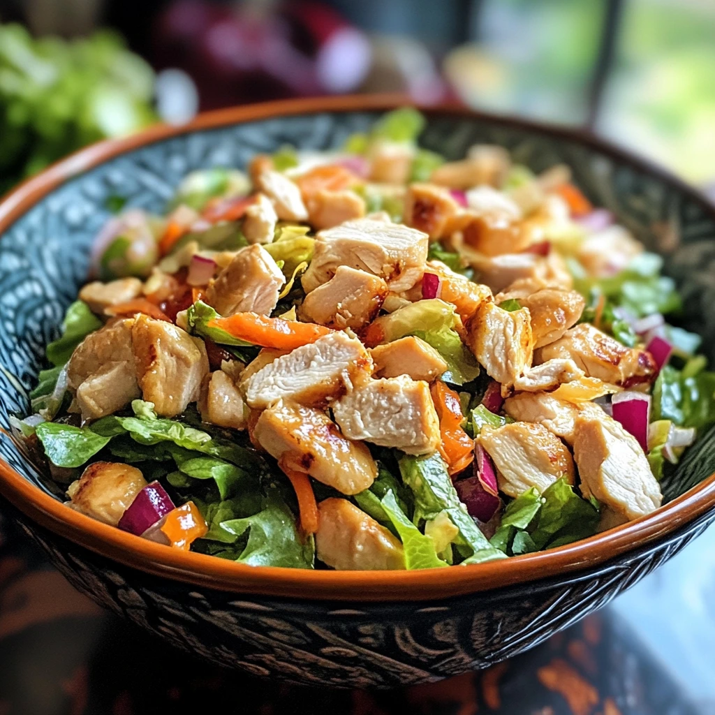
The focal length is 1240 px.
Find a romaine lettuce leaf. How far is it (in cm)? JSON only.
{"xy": [272, 535], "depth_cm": 36.8}
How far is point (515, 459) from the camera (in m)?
0.383
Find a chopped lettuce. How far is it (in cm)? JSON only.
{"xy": [545, 520], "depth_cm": 38.3}
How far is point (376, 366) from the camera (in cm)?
39.0
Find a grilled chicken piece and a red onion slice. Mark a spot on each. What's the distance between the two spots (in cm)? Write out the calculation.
Grilled chicken piece: pixel (310, 373), depth ≈ 37.9 cm
Red onion slice: pixel (632, 414), depth ≈ 41.5 cm
Offset across the image ≈ 10.7 cm
Depth offset = 41.5 − 37.9 = 3.6 cm
Total distance = √(offset across the image² + depth offset²) = √(10.7² + 3.6²) = 11.3 cm
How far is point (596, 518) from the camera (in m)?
0.385
